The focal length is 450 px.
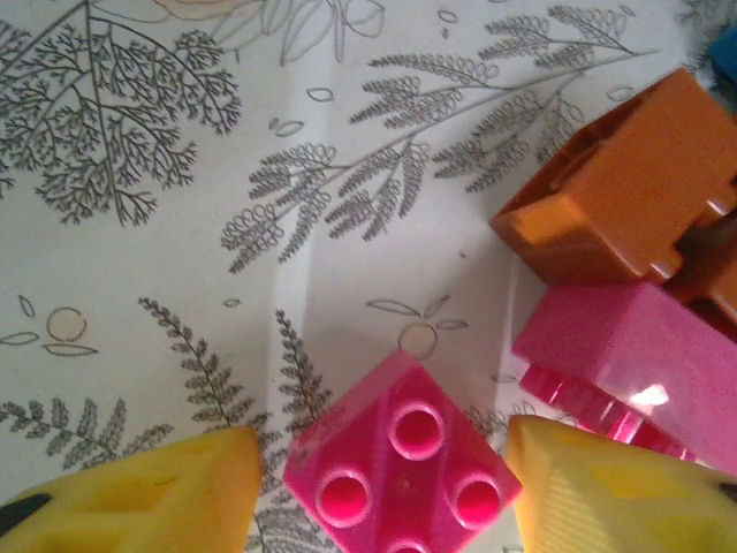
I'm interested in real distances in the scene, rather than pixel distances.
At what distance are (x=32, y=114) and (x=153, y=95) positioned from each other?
0.080ft

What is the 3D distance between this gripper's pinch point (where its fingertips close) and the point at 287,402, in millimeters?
21

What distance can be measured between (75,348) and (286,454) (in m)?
0.049

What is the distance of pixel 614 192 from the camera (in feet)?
0.233

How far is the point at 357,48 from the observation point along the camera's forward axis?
99 millimetres

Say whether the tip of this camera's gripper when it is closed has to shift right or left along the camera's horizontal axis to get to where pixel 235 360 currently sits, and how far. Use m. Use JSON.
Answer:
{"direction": "left", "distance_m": 0.031}

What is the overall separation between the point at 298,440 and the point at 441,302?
42 millimetres

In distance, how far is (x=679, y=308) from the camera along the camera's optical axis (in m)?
0.072

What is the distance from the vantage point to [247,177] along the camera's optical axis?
0.316 ft

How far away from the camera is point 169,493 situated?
0.065m

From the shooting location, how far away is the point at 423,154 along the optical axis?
10.0 cm

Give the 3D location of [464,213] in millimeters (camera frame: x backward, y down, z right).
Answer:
(-101, -14, 21)

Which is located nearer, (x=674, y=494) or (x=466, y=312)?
(x=674, y=494)

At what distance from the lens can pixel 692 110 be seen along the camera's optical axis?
73 millimetres

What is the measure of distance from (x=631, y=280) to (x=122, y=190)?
99 millimetres

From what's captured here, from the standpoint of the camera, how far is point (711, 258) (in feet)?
0.256

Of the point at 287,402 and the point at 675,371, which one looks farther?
the point at 287,402

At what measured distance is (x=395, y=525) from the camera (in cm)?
7.5

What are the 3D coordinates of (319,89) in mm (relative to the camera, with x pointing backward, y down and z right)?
(-98, -41, -12)

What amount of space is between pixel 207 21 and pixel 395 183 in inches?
2.11

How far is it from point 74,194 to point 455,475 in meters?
0.093

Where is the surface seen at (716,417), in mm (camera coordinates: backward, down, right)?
(-72, 23, 56)

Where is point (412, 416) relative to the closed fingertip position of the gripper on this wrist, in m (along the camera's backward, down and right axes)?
(0.018, -0.011, 0.005)

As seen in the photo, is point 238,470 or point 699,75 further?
point 699,75
